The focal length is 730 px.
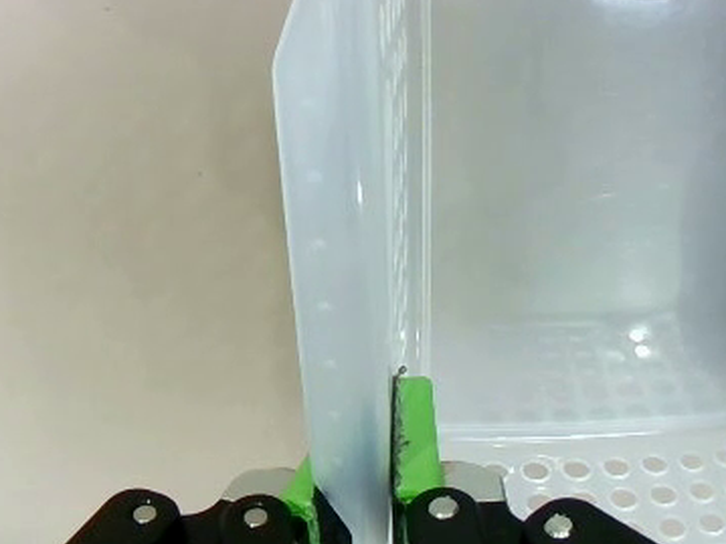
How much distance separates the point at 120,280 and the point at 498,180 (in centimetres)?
12.3

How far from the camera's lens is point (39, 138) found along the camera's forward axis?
0.206 metres

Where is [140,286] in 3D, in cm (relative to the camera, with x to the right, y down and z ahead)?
(-7.1, 0.5, 22.7)

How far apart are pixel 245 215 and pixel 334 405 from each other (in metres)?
0.109

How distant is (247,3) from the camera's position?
178 mm

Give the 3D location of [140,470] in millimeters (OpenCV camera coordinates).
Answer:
(-86, 79, 271)

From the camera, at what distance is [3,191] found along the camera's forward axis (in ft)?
0.713

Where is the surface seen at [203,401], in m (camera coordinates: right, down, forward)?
(-0.055, 0.045, 0.247)

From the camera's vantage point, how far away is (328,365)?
0.353 ft

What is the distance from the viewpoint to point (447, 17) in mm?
171

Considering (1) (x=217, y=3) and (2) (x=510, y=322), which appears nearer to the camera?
(1) (x=217, y=3)

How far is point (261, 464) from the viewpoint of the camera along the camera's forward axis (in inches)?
10.16

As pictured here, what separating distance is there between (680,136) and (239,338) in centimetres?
14.5

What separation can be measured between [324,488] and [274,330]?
11.7 cm

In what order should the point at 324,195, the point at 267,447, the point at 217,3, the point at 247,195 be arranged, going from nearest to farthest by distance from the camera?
the point at 324,195 < the point at 217,3 < the point at 247,195 < the point at 267,447

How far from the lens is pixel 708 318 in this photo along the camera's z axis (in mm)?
209

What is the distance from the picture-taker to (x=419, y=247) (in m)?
0.202

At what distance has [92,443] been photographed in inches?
10.56

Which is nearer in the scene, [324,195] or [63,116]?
[324,195]

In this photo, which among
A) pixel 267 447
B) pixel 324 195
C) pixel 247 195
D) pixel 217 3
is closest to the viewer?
pixel 324 195

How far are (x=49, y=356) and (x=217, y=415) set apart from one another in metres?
0.066

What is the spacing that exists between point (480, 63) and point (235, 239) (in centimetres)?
8.8

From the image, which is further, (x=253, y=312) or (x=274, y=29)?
(x=253, y=312)
